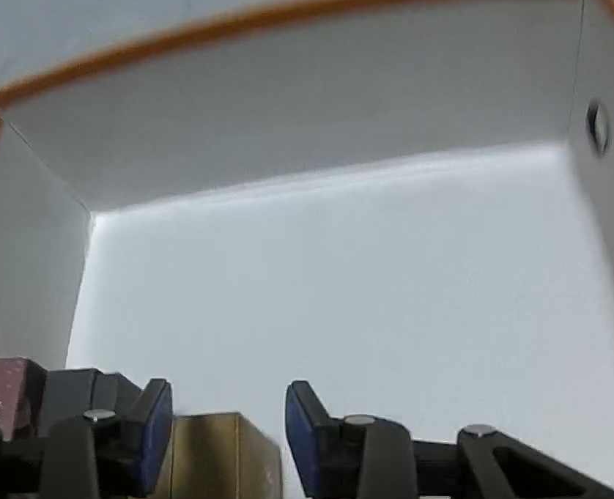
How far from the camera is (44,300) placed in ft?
0.905

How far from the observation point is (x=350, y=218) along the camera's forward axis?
29.4cm

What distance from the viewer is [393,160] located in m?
0.299

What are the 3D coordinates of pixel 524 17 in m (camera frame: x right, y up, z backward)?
(0.099, 0.101, -0.214)

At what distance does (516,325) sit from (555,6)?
145 millimetres

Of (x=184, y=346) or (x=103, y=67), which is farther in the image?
(x=184, y=346)

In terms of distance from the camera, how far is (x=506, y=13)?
214 mm

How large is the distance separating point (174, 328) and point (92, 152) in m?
0.108

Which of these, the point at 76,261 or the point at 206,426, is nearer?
the point at 206,426

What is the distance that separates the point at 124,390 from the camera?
194 mm

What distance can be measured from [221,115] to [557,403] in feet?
0.687

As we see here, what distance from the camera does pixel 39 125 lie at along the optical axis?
26.4cm

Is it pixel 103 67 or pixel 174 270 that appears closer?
pixel 103 67

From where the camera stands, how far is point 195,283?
11.61 inches

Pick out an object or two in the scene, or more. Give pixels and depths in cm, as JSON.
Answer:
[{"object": "dark red box", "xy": [1, 390], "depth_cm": 17.9}, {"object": "tan box", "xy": [215, 466], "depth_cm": 17.7}, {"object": "black box", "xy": [72, 392], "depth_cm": 18.9}]

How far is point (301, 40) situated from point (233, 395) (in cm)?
16.7

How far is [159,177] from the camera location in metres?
0.307

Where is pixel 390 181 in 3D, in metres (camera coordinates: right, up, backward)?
(0.046, 0.037, -0.301)
